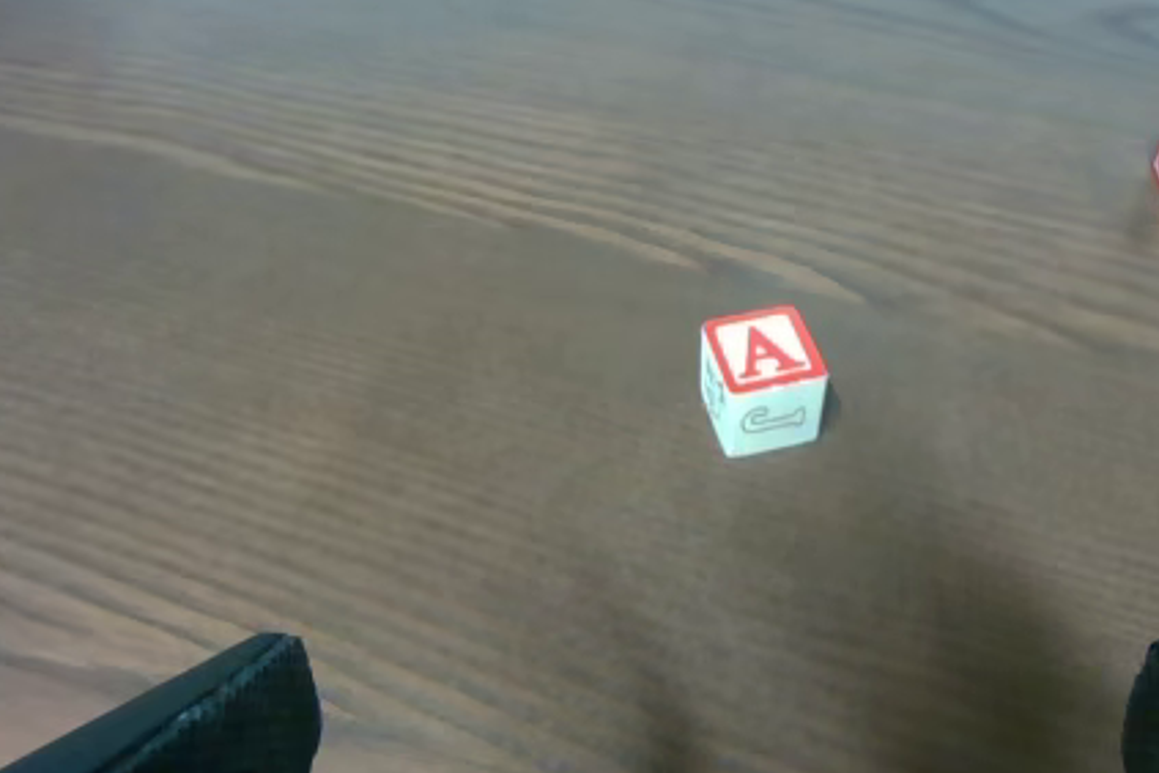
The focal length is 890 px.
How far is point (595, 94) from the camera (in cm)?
39.9
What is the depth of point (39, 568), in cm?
23.8
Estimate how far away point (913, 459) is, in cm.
26.9
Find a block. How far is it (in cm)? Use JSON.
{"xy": [765, 371], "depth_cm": 25.2}
